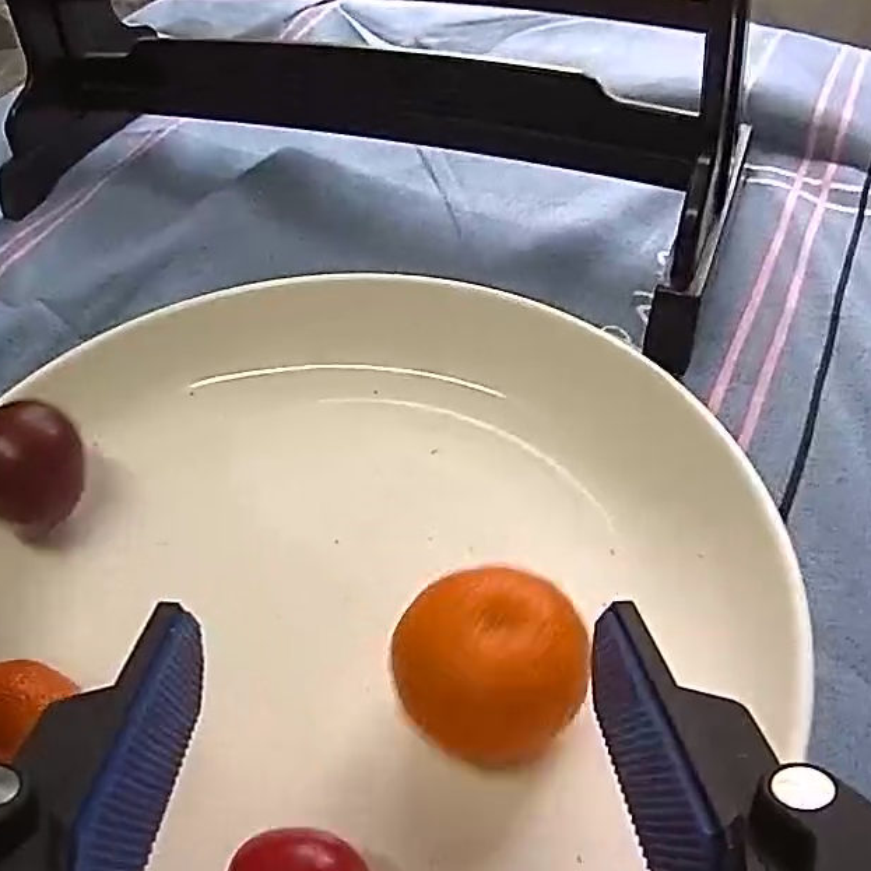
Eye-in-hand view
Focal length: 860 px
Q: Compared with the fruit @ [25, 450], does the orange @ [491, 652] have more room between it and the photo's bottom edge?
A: No.
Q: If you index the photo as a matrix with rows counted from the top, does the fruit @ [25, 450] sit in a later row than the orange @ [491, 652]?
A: No.
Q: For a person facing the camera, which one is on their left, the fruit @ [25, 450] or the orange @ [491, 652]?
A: The orange.
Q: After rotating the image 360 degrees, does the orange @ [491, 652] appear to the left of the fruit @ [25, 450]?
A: No.
